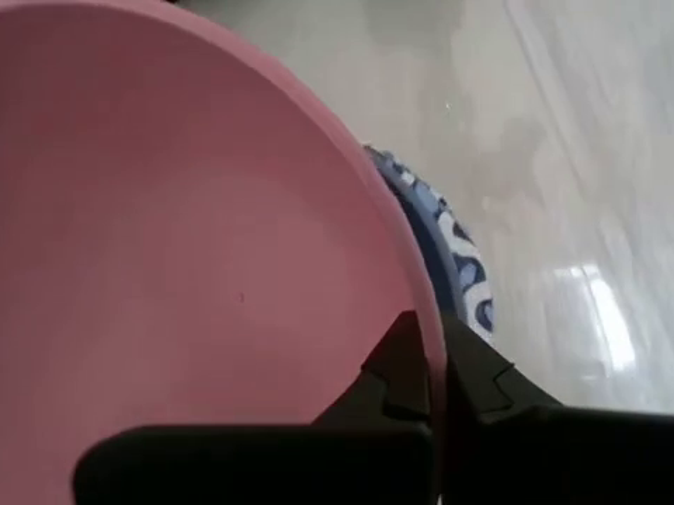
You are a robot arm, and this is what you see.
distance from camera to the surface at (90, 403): 14 cm
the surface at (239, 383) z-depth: 13 cm
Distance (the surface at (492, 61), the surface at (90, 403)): 26 cm
